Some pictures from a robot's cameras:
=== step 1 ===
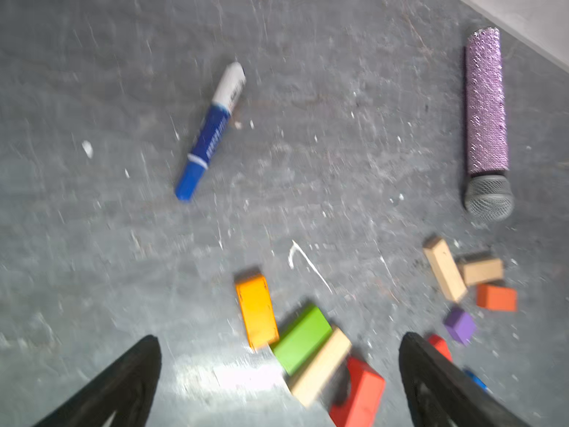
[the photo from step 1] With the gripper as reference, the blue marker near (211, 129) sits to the left.
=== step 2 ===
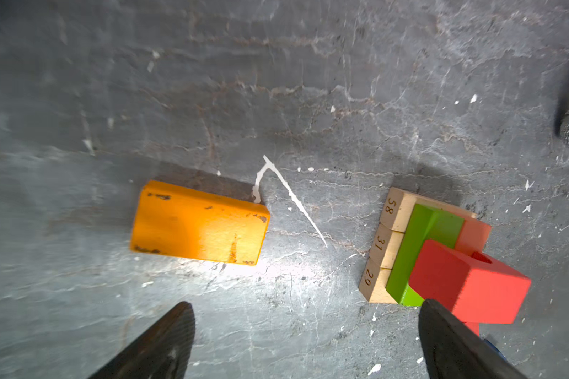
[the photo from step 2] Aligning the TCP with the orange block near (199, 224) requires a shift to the left.
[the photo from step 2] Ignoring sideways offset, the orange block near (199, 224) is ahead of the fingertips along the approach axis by 3 cm.
